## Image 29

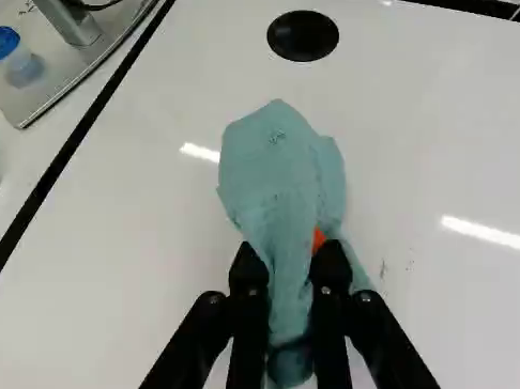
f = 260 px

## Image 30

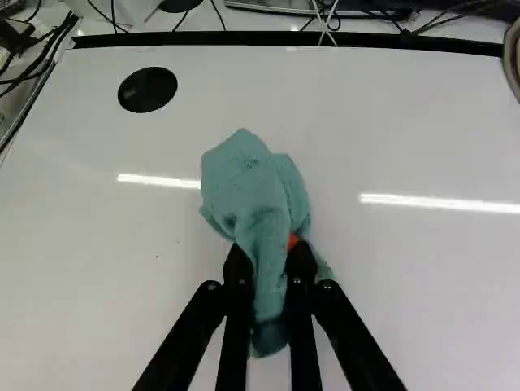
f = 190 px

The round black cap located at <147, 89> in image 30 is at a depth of 27.6 cm.
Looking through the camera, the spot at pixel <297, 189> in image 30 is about 15.3 cm away.
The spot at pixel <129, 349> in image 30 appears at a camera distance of 17.3 cm.
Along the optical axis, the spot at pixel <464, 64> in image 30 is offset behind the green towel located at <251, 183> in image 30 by 13.9 cm.
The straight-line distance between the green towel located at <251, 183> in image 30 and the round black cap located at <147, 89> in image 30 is 26.0 cm.
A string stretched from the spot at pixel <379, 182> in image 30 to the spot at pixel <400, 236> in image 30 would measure 6.3 cm.
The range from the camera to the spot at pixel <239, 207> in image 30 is 12.9 cm.
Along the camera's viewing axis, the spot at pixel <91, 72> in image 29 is 36.3 cm out.
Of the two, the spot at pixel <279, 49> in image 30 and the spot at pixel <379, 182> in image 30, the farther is the spot at pixel <279, 49> in image 30.
